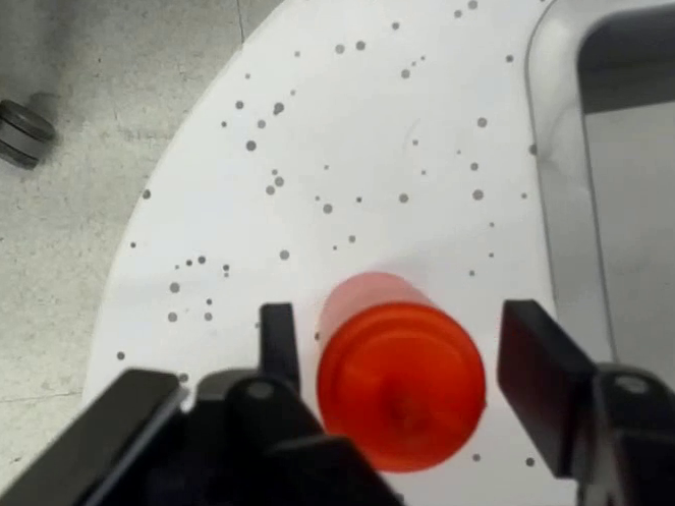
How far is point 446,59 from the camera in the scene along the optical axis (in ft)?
0.776

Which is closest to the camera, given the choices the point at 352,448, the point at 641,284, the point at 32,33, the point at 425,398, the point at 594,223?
the point at 352,448

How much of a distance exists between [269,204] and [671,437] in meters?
0.154

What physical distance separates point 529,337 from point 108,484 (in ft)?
0.303

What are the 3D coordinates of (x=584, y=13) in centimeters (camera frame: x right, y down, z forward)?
(7.4, -7.2, 23.3)

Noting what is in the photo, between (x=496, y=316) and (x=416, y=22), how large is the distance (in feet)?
0.312

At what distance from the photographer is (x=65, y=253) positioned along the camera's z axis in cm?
80.1

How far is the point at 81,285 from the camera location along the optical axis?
803mm

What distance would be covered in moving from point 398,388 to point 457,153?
4.21 inches

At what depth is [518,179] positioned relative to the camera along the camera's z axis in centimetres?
23.8

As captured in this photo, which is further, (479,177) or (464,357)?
(479,177)

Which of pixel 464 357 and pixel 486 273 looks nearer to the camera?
pixel 464 357

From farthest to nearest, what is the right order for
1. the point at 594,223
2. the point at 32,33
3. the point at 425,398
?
the point at 32,33, the point at 594,223, the point at 425,398

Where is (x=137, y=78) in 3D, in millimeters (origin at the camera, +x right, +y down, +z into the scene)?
(-215, -188, 794)

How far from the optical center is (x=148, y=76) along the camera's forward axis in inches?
31.25

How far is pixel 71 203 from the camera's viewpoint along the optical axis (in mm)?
799

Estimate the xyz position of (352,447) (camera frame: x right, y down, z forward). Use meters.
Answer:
(0.002, 0.026, 0.100)

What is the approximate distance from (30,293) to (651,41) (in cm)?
71.4

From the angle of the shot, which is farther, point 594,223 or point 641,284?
point 641,284

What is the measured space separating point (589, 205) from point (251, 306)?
10.9 cm

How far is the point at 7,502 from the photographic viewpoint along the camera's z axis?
9.2 cm

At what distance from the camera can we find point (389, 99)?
237 mm

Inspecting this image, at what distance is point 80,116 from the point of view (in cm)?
79.6
